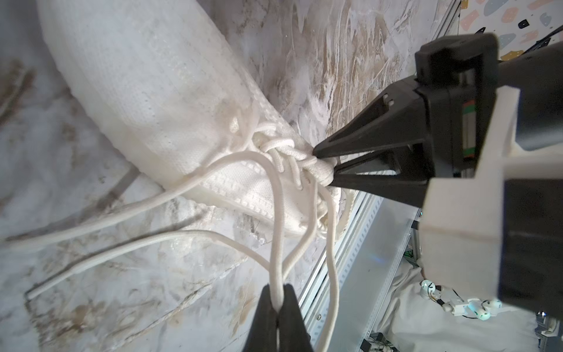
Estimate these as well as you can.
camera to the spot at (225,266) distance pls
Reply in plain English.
From the viewpoint of this photo, the spot at (225,266) is 19.0 cm away.

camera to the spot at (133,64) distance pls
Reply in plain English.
From the viewpoint of this photo, the spot at (133,64) is 8.8 cm away.

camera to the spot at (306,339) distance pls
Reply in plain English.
From the viewpoint of this photo, the spot at (306,339) is 6.4 cm away.

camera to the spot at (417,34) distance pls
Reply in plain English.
From the viewpoint of this photo, the spot at (417,34) is 37.3 cm away.

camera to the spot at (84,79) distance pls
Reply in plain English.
From the viewpoint of this photo, the spot at (84,79) is 8.5 cm away.

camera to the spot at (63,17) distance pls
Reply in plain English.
From the viewpoint of this photo, the spot at (63,17) is 7.5 cm away.

